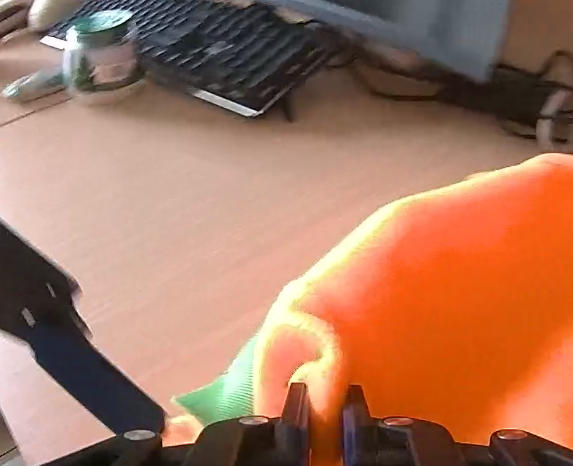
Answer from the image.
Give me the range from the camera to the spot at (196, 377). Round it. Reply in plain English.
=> It's roughly 27 centimetres from the lens.
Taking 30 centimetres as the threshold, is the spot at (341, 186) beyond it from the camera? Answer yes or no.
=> Yes.
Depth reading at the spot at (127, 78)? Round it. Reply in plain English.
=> 51 centimetres or so.
